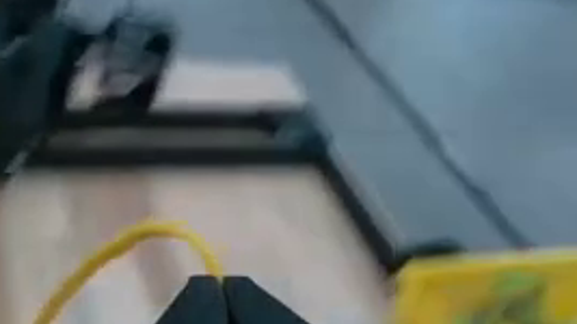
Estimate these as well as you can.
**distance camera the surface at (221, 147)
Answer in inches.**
About 27.0 inches.

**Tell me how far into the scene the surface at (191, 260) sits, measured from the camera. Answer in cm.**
It's 58.3 centimeters away.

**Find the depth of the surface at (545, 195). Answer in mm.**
Looks like 2637 millimeters.

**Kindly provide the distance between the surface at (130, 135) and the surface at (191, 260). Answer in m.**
Best guess: 0.152 meters.

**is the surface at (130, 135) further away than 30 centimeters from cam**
Yes.

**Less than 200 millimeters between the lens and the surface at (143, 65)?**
No.

